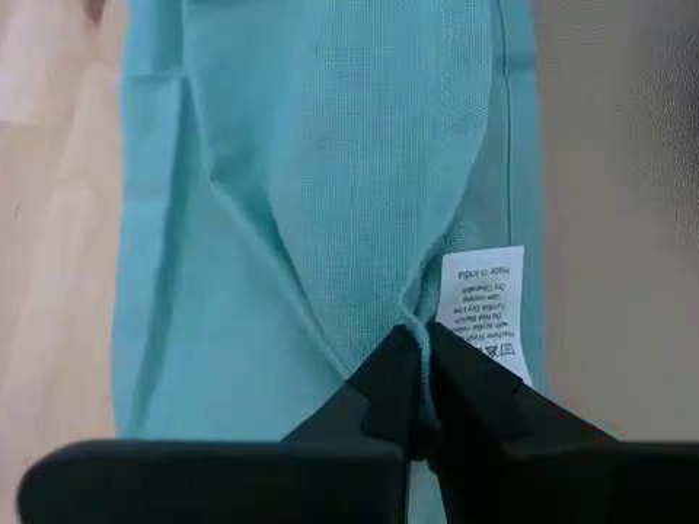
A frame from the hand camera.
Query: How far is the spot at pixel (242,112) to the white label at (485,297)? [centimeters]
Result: It's about 12.4 cm.
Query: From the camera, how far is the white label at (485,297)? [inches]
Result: I'd estimate 4.6 in.
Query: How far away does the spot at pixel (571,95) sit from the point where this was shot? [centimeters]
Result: Somewhere near 21.6 cm.
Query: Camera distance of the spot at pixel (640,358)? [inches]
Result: I'd estimate 7.8 in.
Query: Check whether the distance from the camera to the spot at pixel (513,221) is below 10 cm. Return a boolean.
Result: False
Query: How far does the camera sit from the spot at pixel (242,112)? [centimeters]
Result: That's 18.7 cm.
